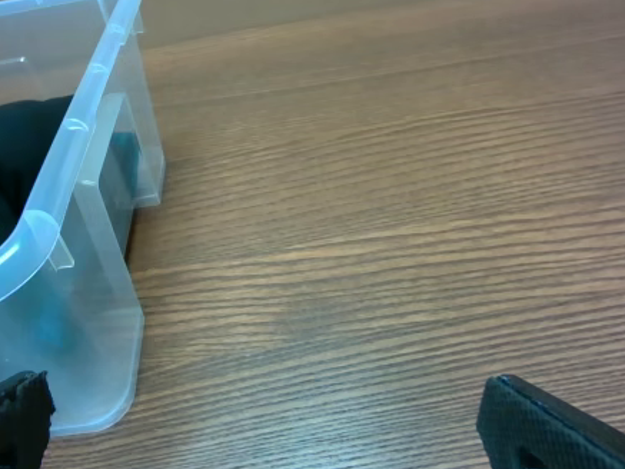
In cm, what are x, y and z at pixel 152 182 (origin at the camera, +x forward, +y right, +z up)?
(33.4, -11.9, 3.9)

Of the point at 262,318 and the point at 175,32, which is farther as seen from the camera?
the point at 175,32

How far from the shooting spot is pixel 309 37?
52.7 centimetres

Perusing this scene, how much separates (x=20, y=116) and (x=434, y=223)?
263 millimetres

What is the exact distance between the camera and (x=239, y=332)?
263 millimetres

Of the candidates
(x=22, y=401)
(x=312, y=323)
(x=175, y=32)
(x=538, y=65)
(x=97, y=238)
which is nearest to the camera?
(x=22, y=401)

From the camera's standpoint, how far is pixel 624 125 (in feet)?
1.222

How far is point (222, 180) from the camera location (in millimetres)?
359

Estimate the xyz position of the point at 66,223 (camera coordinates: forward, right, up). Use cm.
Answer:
(17.4, -9.7, 0.4)

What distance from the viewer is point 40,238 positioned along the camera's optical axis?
0.139 metres

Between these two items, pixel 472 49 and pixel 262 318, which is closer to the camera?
pixel 262 318

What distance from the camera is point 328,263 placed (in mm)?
294

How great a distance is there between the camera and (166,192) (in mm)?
354

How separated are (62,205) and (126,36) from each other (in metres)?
0.146

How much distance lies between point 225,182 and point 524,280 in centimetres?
21.5

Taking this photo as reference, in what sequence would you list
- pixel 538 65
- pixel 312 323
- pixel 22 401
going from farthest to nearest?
pixel 538 65, pixel 312 323, pixel 22 401

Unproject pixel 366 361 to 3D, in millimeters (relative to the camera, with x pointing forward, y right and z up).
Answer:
(247, 28, -66)

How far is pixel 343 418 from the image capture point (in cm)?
22.8

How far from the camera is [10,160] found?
0.215m

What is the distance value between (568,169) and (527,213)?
58 millimetres

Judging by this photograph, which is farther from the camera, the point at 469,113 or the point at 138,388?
the point at 469,113

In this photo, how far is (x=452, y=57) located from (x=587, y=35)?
0.133m

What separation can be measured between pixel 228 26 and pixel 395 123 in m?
0.286
